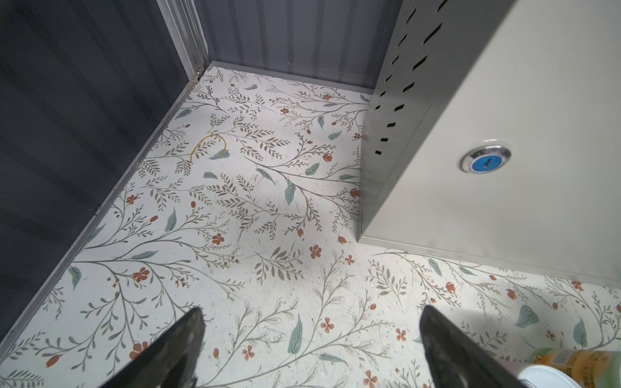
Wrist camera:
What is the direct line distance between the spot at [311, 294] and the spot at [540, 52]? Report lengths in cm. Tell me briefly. The distance is about 25.6 centimeters.
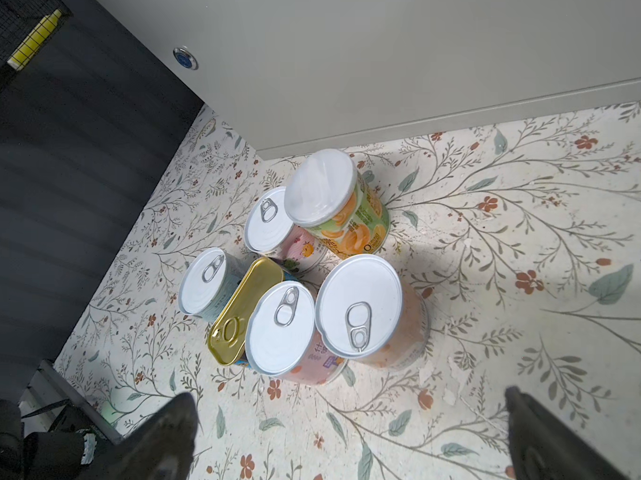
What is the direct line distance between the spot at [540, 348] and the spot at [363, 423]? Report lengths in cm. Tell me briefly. The distance is about 14.5 centimeters.
